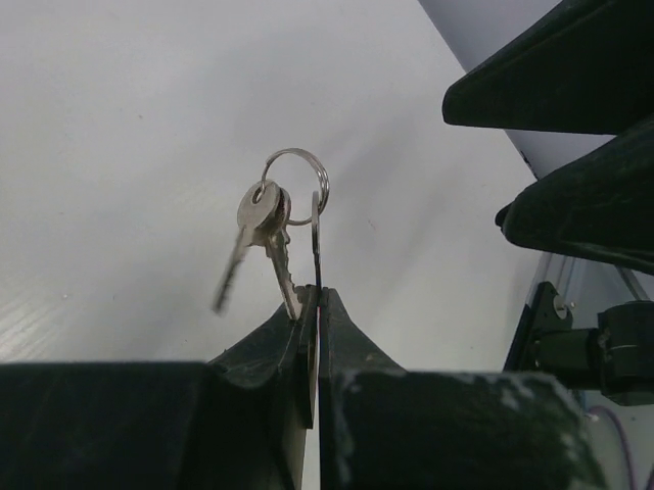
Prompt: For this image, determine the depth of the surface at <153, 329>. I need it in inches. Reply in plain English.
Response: I'd estimate 9.0 inches.

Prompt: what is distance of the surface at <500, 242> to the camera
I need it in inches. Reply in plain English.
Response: The depth is 18.3 inches.

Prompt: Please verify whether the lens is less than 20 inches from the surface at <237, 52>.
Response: Yes

